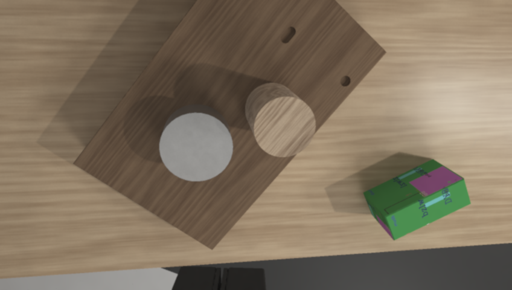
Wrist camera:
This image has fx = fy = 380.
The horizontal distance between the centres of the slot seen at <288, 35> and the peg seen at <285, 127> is 2.1 inches.
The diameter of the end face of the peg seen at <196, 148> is 1.9 inches.
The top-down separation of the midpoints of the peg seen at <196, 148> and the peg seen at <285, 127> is 2.2 inches.
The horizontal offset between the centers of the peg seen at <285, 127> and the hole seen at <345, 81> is 2.3 inches.
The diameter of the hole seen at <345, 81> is 0.3 inches.
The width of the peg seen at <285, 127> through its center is 1.5 inches.
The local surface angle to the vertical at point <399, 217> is 90 deg.
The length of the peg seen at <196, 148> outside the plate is 1.0 inches.
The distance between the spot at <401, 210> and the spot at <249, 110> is 5.9 inches.
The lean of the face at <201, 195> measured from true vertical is 90 deg.
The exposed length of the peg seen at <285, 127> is 1.9 inches.
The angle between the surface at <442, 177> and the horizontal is 90 deg.
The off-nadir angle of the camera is 21 deg.
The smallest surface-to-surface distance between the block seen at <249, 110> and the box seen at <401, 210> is 3.5 inches.
